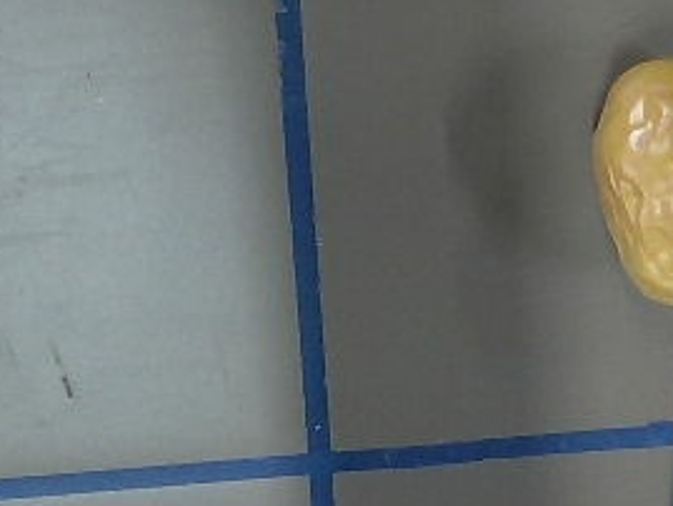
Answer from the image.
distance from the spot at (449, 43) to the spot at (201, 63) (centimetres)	9.5
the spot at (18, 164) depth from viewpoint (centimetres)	43.3
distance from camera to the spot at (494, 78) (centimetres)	45.0
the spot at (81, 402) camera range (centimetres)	46.3
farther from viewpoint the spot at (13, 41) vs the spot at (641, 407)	spot at (641, 407)
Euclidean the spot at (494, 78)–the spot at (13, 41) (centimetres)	18.4
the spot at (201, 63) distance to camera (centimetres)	43.3
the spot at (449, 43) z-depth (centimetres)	44.4
